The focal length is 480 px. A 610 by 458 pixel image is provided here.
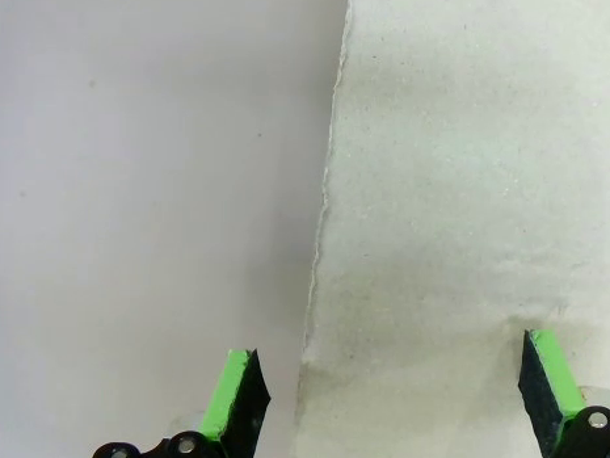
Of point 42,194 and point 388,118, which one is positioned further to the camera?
point 42,194

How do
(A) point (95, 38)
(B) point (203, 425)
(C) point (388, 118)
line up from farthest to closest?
(A) point (95, 38), (C) point (388, 118), (B) point (203, 425)

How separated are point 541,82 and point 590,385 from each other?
104mm

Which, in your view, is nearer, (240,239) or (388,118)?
(388,118)

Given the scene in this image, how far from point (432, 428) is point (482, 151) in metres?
0.093

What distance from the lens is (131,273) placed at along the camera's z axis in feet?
0.945

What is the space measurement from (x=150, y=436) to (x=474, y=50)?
31.4cm

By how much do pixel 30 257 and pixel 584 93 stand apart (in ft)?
1.119

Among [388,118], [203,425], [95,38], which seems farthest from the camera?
[95,38]

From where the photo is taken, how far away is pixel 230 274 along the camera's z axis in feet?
0.902

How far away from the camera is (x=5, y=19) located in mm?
283

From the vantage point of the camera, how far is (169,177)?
27.3 cm

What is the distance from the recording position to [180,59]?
10.29 inches

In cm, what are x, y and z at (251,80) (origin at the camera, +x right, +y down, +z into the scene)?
(-3.1, -8.2, 25.6)

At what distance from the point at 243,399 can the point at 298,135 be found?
0.164 m

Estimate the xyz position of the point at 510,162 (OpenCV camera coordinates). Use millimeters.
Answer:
(61, -20, 132)

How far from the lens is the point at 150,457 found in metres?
0.101

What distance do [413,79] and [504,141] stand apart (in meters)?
0.033

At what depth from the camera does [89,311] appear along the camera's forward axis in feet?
0.982

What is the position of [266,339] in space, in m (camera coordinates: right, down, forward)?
(-0.023, 0.065, 0.277)

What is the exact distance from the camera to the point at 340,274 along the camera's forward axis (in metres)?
0.144

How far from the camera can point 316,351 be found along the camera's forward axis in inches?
5.84
